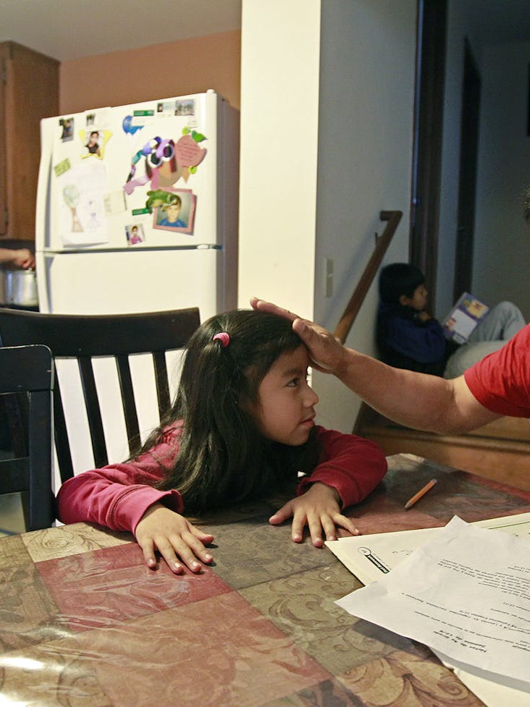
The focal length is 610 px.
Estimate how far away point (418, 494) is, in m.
0.90
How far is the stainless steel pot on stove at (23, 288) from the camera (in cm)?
324.8
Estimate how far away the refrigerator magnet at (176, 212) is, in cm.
222.9
